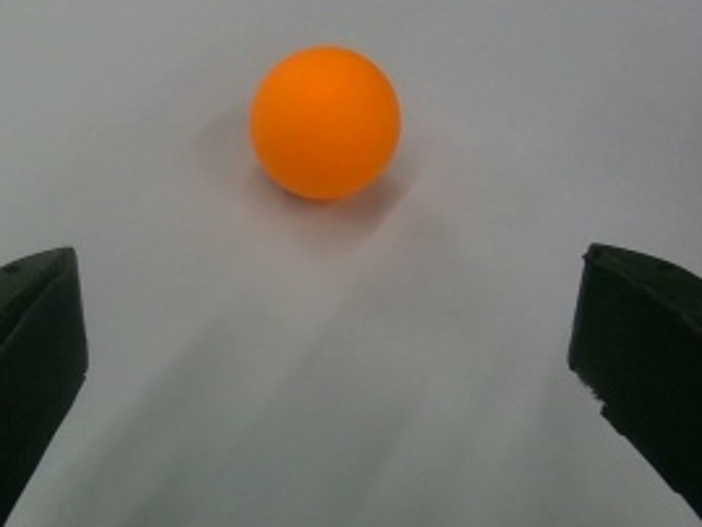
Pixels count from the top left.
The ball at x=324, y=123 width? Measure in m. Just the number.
0.037

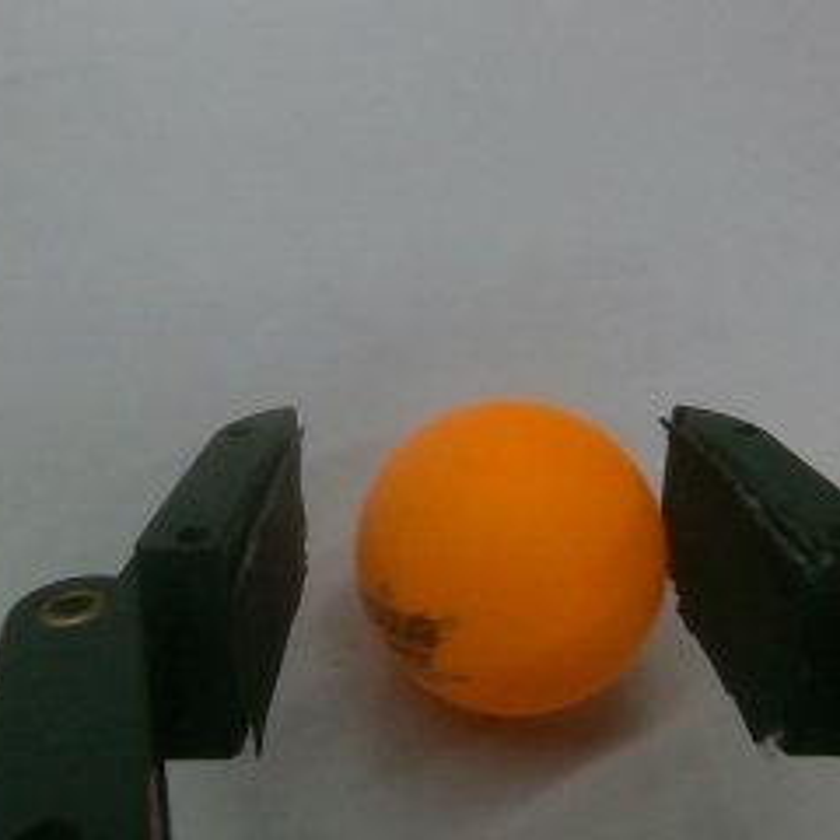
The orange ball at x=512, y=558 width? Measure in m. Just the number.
0.035

